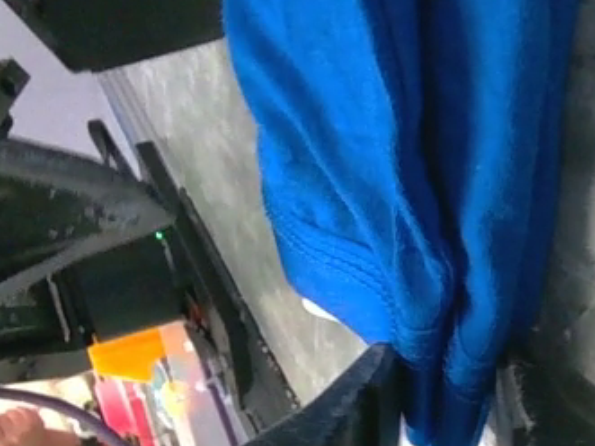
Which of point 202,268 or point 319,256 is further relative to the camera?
point 202,268

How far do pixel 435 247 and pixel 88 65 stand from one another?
0.602 ft

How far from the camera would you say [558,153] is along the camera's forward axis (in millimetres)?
114

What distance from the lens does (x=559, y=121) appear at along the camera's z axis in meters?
0.11

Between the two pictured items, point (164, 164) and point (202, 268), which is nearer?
point (202, 268)

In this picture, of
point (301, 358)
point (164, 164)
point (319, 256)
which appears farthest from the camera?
point (164, 164)

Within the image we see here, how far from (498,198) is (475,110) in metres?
0.01

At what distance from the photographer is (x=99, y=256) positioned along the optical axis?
474mm

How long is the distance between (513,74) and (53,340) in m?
0.39

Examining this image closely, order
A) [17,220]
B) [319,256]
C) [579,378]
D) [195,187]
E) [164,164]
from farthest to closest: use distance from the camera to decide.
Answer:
[164,164], [195,187], [17,220], [319,256], [579,378]

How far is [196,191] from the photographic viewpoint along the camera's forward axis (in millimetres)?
446

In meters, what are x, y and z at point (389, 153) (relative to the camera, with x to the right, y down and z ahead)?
(0.015, -0.011, 0.129)

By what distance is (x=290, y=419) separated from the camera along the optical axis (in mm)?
109

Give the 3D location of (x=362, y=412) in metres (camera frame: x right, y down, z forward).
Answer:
(0.009, 0.027, 0.112)

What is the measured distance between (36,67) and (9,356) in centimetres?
35.6

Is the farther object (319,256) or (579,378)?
(319,256)

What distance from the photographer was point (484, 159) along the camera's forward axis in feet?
0.37

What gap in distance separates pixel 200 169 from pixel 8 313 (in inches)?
4.77

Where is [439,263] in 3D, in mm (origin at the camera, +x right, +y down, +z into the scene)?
(24, 7, 128)

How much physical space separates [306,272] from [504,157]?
8.5 cm

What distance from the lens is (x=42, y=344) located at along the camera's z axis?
445 mm

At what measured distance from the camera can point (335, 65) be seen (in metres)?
0.14

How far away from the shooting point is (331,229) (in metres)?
0.17
